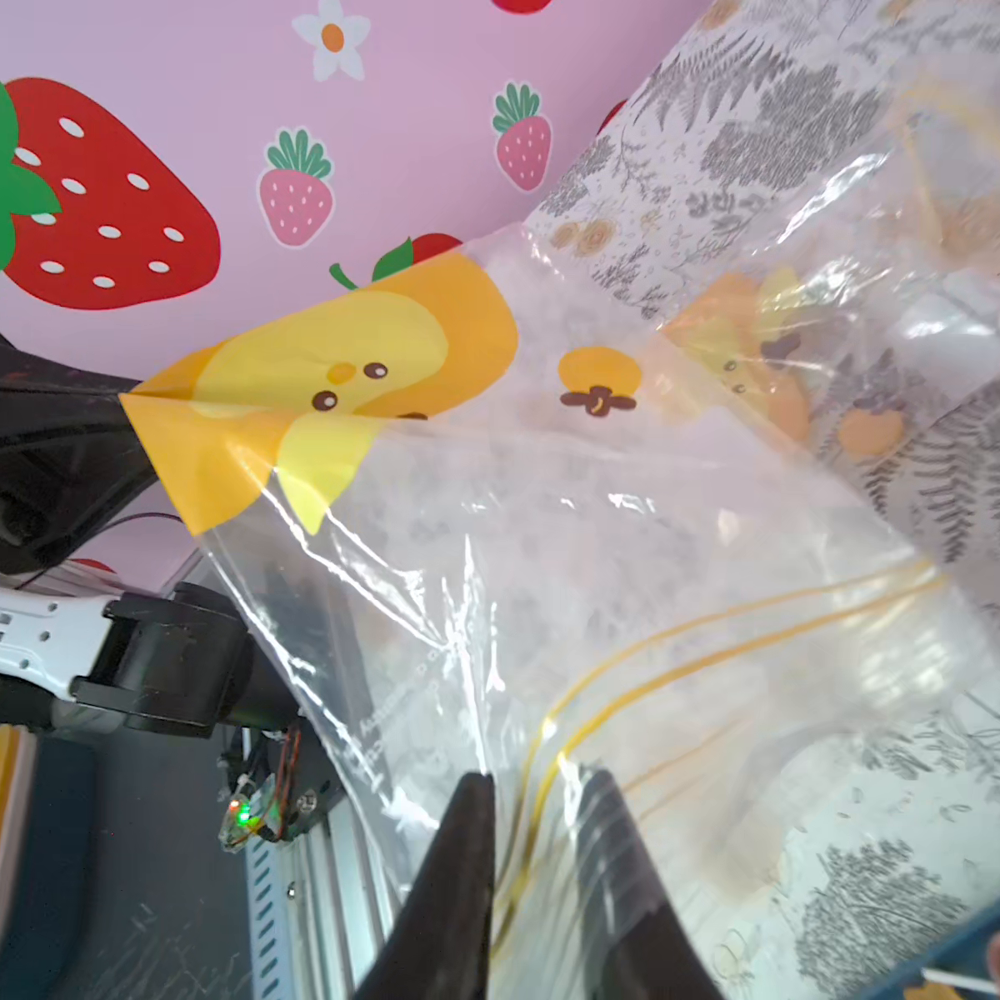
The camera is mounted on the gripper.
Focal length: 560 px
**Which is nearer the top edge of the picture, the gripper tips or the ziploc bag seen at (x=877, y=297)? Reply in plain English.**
The ziploc bag seen at (x=877, y=297) is nearer the top of the picture than the gripper tips.

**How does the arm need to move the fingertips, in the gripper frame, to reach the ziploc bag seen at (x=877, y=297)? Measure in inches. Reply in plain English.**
7.6 inches to the right, 1.5 inches up and 10.5 inches forward to reach the ziploc bag seen at (x=877, y=297).

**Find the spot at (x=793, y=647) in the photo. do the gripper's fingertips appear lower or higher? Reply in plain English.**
The gripper's fingertips are lower in the photo.

